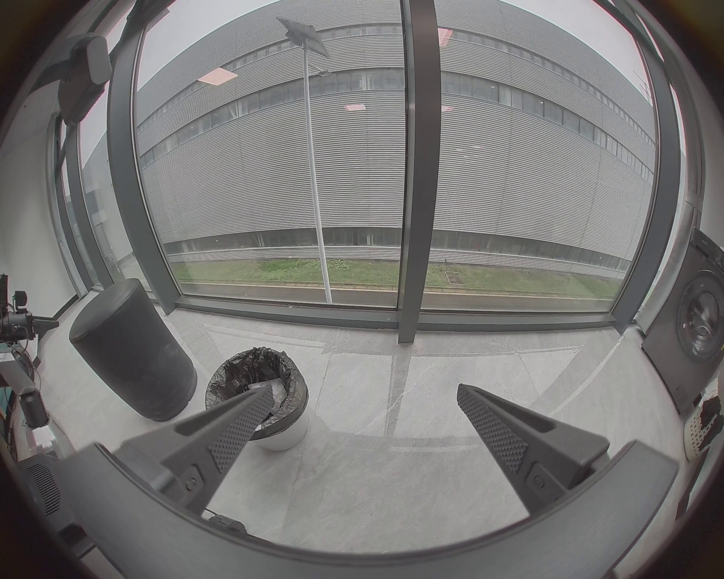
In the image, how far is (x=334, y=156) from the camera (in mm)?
575

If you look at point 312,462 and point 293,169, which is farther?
point 293,169

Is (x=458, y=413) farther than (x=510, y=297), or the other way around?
(x=510, y=297)

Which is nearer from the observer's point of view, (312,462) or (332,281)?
(312,462)

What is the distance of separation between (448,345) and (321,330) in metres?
0.524

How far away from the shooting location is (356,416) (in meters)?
0.539

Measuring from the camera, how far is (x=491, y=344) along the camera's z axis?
68.9 cm

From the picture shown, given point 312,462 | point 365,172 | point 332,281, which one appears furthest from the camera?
point 332,281

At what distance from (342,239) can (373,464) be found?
748 mm

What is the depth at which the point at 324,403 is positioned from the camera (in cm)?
57.5

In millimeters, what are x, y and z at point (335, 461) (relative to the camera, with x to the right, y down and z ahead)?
(-72, 468, 428)

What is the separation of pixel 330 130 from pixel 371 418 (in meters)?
0.916

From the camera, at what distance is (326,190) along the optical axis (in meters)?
0.647

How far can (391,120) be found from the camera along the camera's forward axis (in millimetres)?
483

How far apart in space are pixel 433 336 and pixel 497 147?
718 mm

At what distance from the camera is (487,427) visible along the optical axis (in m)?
0.060

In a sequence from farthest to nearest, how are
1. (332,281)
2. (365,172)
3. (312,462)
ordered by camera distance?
(332,281) → (365,172) → (312,462)

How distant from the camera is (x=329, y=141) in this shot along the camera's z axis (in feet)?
1.793

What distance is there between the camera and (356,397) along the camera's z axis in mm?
587

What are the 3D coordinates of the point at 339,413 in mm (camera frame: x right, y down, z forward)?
(-69, 383, 547)

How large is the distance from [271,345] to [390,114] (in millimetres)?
950

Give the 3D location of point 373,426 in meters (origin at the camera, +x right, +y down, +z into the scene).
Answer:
(0.035, 0.404, 0.511)

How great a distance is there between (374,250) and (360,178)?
0.878 ft
